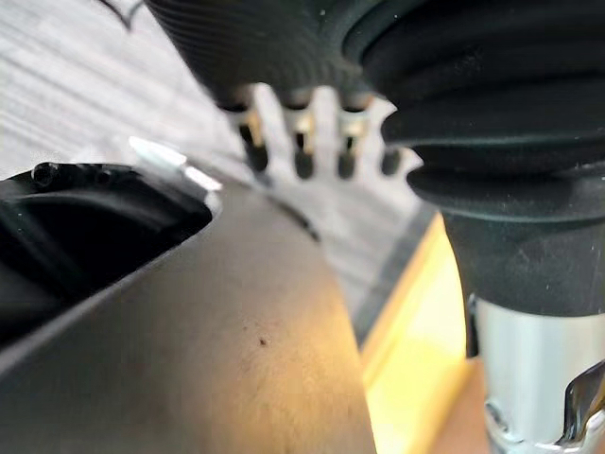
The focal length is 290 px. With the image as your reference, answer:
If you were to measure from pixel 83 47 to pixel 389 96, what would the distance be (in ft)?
1.947

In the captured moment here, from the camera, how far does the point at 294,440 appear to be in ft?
0.199

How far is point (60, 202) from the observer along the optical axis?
10.9cm

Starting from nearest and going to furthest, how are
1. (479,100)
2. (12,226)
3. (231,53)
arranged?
(479,100) → (231,53) → (12,226)

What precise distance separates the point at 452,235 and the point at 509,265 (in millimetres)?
14

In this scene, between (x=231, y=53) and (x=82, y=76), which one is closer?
(x=231, y=53)

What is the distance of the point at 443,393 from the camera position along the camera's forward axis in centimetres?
47.1

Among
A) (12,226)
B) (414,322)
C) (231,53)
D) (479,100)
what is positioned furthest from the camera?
(414,322)

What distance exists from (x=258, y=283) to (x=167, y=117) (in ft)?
1.683

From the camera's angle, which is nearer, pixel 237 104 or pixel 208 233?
pixel 208 233

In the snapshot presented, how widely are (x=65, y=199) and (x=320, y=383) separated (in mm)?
118

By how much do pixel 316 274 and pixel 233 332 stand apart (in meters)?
0.041

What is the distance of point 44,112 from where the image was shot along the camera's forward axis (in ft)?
1.468

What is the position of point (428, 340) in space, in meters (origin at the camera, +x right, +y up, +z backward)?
(0.182, -0.164, -0.446)

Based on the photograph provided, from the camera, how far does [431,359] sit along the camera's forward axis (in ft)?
1.487

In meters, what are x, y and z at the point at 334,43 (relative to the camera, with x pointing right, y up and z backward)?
(0.005, 0.043, -0.064)

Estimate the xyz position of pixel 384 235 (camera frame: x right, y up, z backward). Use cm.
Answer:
(15.4, 0.2, -60.9)

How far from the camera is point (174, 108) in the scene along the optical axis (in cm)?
48.3

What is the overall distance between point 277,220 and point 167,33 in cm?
6.5

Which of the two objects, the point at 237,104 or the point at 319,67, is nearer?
the point at 319,67

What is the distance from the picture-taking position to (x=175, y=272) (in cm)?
6.2

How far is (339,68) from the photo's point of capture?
8.0 cm

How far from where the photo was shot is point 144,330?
52mm
